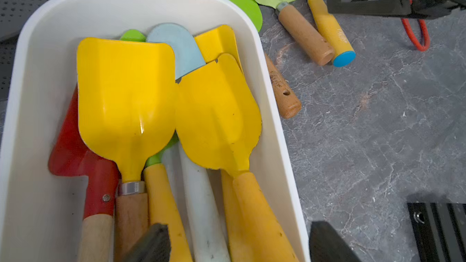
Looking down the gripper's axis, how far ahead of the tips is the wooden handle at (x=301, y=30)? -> 210 mm
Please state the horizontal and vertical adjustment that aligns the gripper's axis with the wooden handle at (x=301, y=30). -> 74 mm right, 40 mm up
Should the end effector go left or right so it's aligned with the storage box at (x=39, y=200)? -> Left
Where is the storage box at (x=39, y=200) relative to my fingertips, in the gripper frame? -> 120 mm left, 24 mm down, 39 mm forward
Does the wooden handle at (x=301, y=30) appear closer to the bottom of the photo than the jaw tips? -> No
